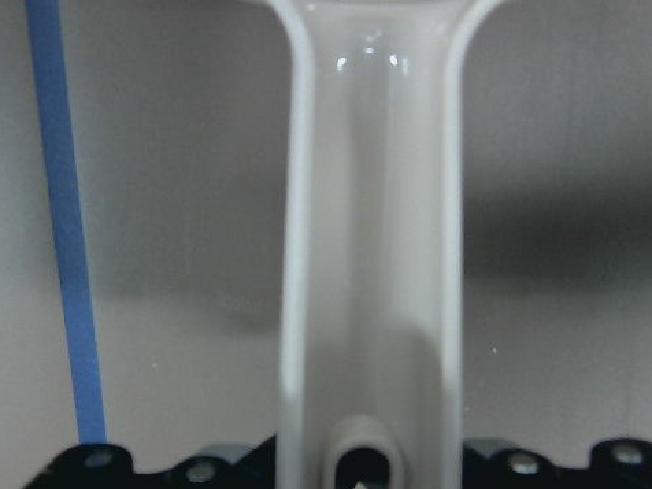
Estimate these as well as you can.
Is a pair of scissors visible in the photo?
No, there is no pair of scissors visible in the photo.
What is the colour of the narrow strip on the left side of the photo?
The narrow strip on the left side is blue.
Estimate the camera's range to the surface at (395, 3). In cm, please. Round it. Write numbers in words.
Seventeen centimetres
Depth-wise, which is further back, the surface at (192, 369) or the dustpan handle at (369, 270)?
The surface at (192, 369)
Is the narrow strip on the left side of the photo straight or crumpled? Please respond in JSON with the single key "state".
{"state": "straight"}
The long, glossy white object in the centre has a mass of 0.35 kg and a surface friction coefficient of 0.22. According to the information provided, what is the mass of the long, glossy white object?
The mass of the long, glossy white object is 0.35 kg.
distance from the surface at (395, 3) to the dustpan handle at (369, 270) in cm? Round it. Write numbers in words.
Seven centimetres
